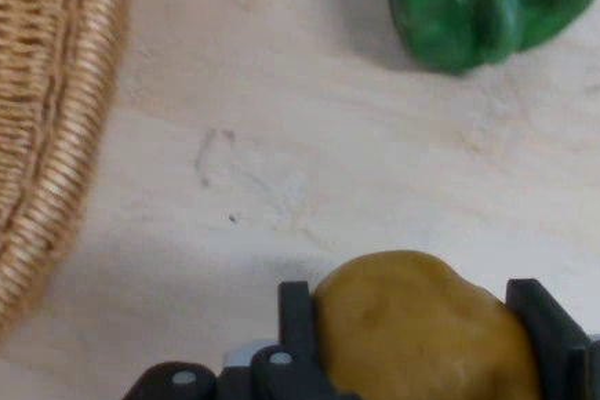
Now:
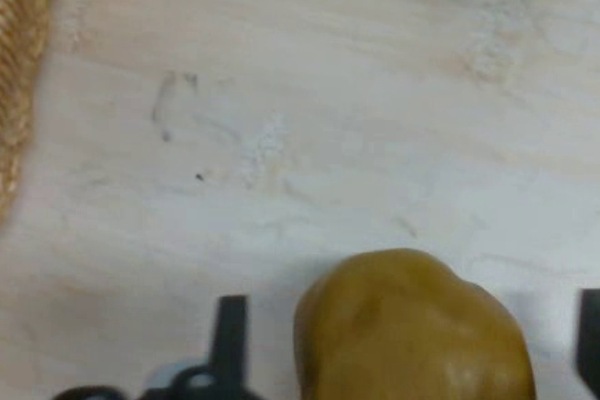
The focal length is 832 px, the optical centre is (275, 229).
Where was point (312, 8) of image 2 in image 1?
[335, 82]
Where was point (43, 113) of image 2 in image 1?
[102, 157]
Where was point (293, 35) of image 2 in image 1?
[317, 103]
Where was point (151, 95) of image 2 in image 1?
[194, 147]
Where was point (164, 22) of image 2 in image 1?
[209, 86]
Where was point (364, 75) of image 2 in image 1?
[376, 141]
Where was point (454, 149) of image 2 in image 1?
[448, 209]
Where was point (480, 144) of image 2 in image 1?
[470, 205]
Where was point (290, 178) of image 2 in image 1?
[309, 225]
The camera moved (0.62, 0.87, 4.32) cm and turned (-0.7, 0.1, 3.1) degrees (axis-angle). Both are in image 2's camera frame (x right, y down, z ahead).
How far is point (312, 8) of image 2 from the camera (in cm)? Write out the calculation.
Same point in image 1: (335, 82)
Lens distortion: small
With the camera's turn undone = (335, 82) rotated by (0.7, -0.1, -3.1) degrees = (325, 69)
Disparity in y = 69 − 8 = 61 px
Pixels from centre = 69 − 229 = -160 px
Depth = (focal length × move down − pixels from centre × move ahead) ÷ disparity = (832 × 0.87 − (-160) × 4.32) ÷ 61 = (723.84 − (-691.2)) ÷ 61 = 1415.04 ÷ 61 = 23.2 cm
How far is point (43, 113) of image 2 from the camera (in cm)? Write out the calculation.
Same point in image 1: (102, 157)
Lens distortion: small
With the camera's turn undone = (102, 157) rotated by (0.7, -0.1, -3.1) degrees = (96, 156)
Disparity in x = 96 − 43 = 53 px
Pixels from centre = 96 − 275 = -179 px
Depth = (focal length × move right − pixels from centre × move ahead) ÷ disparity = (832 × 0.62 − (-179) × 4.32) ÷ 53 = (515.84 − (-773.28)) ÷ 53 = 1289.12 ÷ 53 = 24.3 cm
